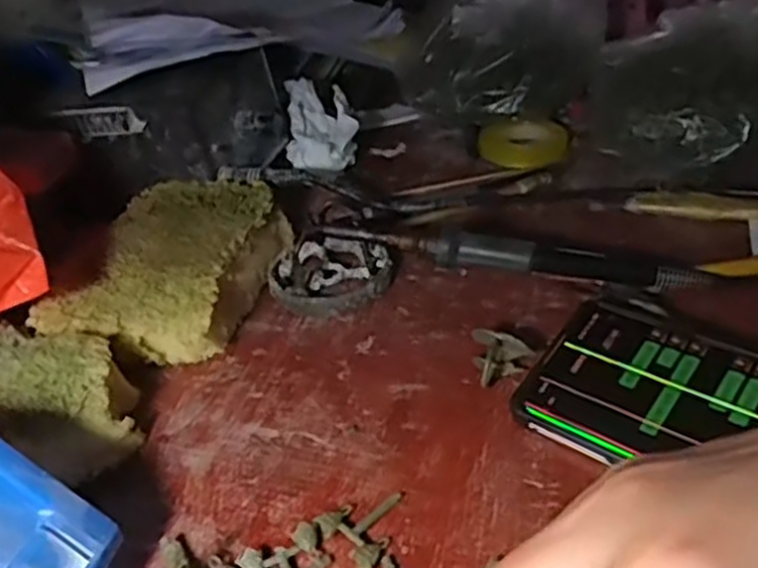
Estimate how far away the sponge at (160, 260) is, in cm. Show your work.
Edges: (27, 324), (290, 227)
True span ~ 15.9 cm
Apparent span = sqrt((290 - 27)**2 + (324 - 227)**2) = 280 px
Focal length ~ 770 px
Distance from the camera = focal length * true span / apparent span = 770 * 15.9 / 280 = 43.7 cm
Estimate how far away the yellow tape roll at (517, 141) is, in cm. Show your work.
Edges: (477, 142), (568, 146)
True span ~ 6.5 cm
Apparent span = sqrt((568 - 477)**2 + (146 - 142)**2) = 91 px
Distance from the camera = focal length * true span / apparent span = 770 * 6.5 / 91 = 55.0 cm
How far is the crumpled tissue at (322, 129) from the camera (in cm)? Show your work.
Edges: (305, 78), (305, 170)
True span ~ 6.7 cm
Apparent span = 170 - 78 = 92 px
Distance from the camera = focal length * true span / apparent span = 770 * 6.7 / 92 = 56.1 cm
